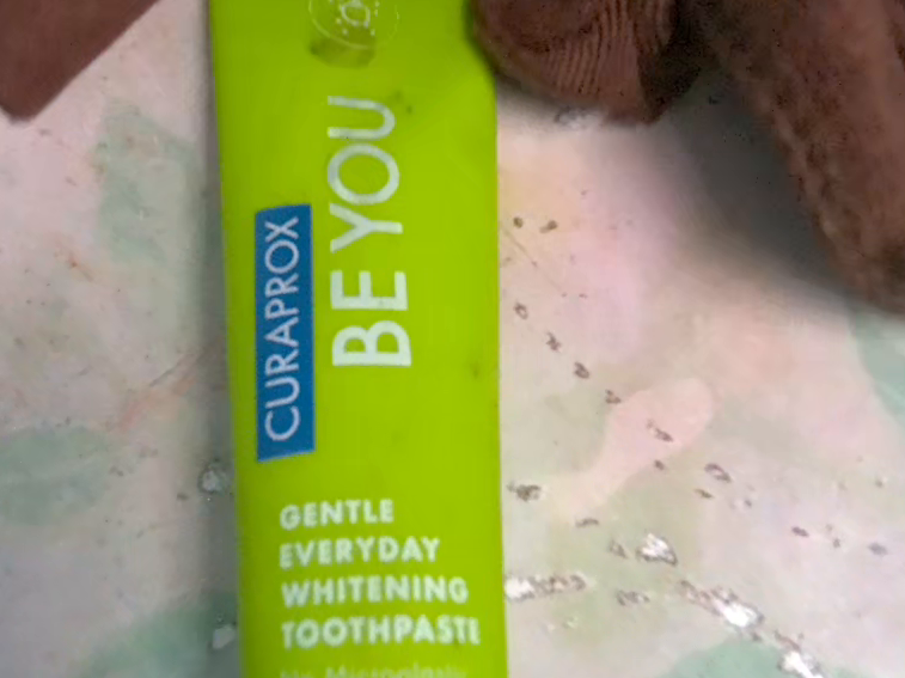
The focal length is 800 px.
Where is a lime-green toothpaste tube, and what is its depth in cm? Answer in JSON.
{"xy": [354, 83], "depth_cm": 10.5}
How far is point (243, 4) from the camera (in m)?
0.111
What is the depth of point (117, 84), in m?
0.124
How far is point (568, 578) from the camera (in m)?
0.108
